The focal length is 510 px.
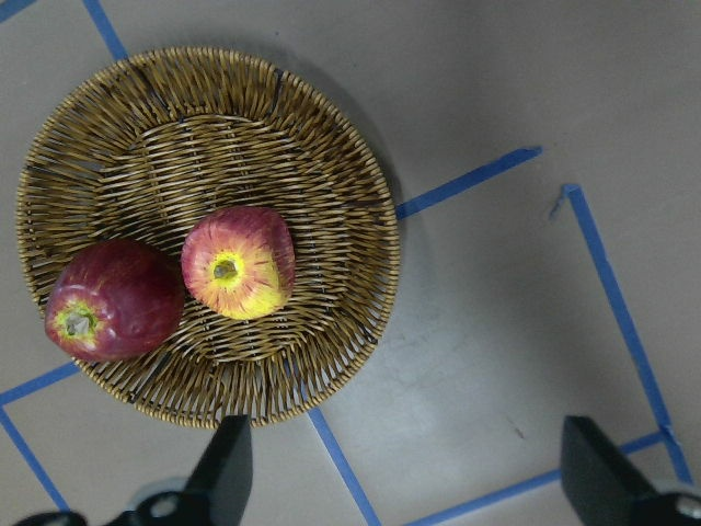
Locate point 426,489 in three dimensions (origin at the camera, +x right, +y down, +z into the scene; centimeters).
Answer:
(5.5, 18.7, 42.2)

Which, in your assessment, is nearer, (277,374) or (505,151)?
(505,151)

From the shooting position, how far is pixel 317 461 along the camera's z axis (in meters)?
0.42

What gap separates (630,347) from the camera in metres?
0.38

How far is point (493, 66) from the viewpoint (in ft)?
1.10

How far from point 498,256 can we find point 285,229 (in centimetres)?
15.4

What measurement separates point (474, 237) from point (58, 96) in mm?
309

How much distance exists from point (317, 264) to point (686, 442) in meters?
0.32

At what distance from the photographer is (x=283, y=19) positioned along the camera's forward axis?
333 mm

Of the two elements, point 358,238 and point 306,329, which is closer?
point 358,238

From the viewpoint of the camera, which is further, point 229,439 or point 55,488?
point 55,488

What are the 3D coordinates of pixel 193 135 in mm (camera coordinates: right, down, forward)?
(-114, -87, 348)

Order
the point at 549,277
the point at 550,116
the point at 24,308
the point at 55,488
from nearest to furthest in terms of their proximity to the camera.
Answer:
the point at 550,116
the point at 549,277
the point at 24,308
the point at 55,488

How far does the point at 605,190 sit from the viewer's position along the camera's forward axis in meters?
0.35

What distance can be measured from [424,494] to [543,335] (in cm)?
16.6

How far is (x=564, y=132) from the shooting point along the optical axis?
0.34 meters

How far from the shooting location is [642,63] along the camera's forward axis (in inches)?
12.97

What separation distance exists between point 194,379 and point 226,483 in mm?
287

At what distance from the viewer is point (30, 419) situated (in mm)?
428

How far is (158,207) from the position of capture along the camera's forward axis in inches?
14.34

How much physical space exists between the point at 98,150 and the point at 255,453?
0.26 metres

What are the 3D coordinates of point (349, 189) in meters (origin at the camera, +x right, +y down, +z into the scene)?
(-0.007, -0.050, 0.346)

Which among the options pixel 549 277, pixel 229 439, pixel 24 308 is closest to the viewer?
pixel 229 439
